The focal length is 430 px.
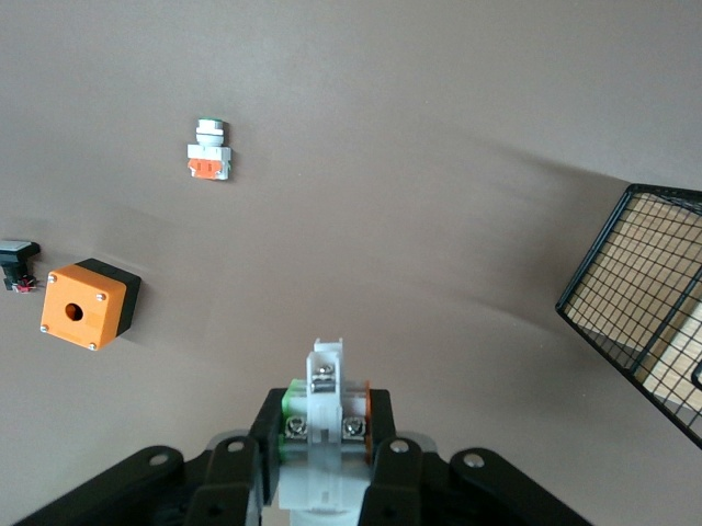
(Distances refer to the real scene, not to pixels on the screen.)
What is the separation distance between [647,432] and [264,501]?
566 mm

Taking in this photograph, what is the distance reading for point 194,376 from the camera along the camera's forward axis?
0.553 m

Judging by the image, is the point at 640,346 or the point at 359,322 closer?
the point at 640,346

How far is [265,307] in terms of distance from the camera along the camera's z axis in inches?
20.40

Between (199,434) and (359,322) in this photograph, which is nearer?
(359,322)

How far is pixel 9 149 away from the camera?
0.494m

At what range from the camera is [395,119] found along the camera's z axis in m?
0.448

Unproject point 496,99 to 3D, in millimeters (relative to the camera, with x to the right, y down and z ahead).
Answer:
(146, -173, 434)

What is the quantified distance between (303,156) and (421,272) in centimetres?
18.6

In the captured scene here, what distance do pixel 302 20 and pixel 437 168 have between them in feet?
0.674

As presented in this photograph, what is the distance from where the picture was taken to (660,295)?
0.356 meters

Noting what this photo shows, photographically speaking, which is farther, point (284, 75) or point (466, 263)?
point (466, 263)

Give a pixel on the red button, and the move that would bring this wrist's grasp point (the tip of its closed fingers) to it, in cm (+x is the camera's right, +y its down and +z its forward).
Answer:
(326, 422), offset (0.1, -1.0, -2.2)

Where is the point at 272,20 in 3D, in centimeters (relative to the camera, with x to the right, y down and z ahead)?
(-8.4, -25.4, 43.3)

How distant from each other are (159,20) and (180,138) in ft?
0.394

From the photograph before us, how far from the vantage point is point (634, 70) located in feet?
1.366

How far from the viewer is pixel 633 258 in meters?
0.410

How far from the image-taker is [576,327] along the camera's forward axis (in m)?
0.447
